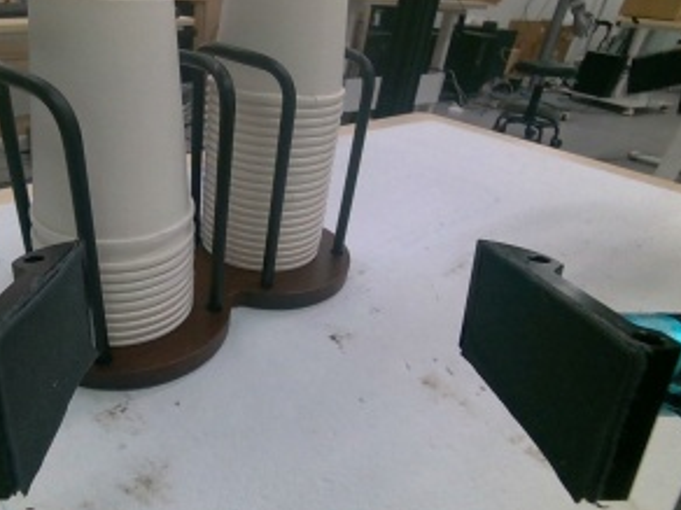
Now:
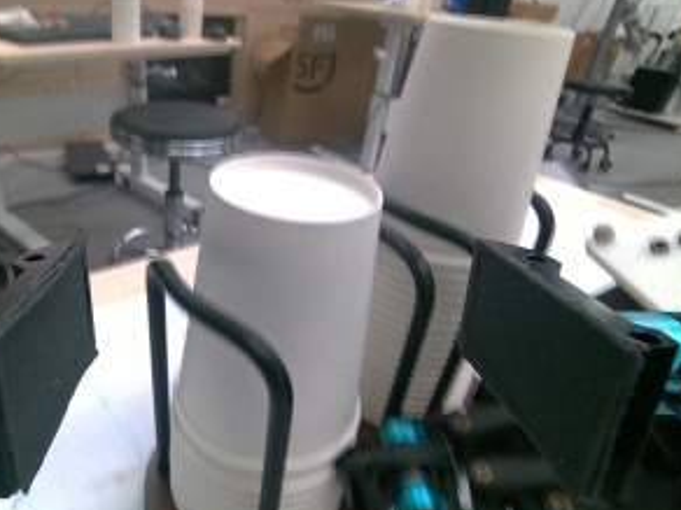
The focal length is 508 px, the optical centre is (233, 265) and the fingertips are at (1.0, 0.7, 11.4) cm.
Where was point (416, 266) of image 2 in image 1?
[221, 80]
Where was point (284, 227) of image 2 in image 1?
[83, 3]
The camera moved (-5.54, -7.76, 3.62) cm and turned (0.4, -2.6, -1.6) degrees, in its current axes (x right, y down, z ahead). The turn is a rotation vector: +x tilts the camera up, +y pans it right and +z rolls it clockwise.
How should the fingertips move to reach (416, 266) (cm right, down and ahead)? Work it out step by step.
In image 1: (221, 80)
Lens distortion: small
Without the rotation = (221, 80) rotated by (-0.4, 2.6, 1.6) degrees = (249, 84)
Disparity in y = 84 − 266 = -182 px
Pixels from centre = 84 − 265 = -181 px
Depth = (focal length × move down − pixels from centre × move ahead) ÷ disparity = (508 × (-7.76) − (-181) × 3.62) ÷ (-182) = (-3942.08 − (-655.22)) ÷ (-182) = -3286.86 ÷ (-182) = 18.1 cm
Right of the camera = (x − centre x) × depth ÷ focal length = (416 − 233) × 18.1 ÷ 508 = 6.5 cm
Down from the camera = (y − centre y) × depth ÷ focal length = (266 − 265) × 18.1 ÷ 508 = 0.0 cm
From the fingertips = (right, down, depth) − fingertips = (6.5, 0.0, 18.1) − (1.0, 0.7, 11.4) = (5.5, -0.7, 6.7) cm
Is that point where the fingertips would close? no
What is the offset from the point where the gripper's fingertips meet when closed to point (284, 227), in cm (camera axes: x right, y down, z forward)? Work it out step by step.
In image 1: (83, 3)
Lens distortion: small
Without the rotation = (83, 3) rotated by (-0.4, 2.6, 1.6) degrees = (115, 7)
Disparity in y = 7 − 227 = -220 px
Pixels from centre = 7 − 265 = -258 px
Depth = (focal length × move down − pixels from centre × move ahead) ÷ disparity = (508 × (-7.76) − (-258) × 3.62) ÷ (-220) = (-3942.08 − (-933.96)) ÷ (-220) = -3008.12 ÷ (-220) = 13.7 cm
Right of the camera = (x − centre x) × depth ÷ focal length = (284 − 233) × 13.7 ÷ 508 = 1.4 cm
Down from the camera = (y − centre y) × depth ÷ focal length = (227 − 265) × 13.7 ÷ 508 = -1.0 cm
From the fingertips = (right, down, depth) − fingertips = (1.4, -1.0, 13.7) − (1.0, 0.7, 11.4) = (0.4, -1.7, 2.3) cm
Is that point where the fingertips would close? no
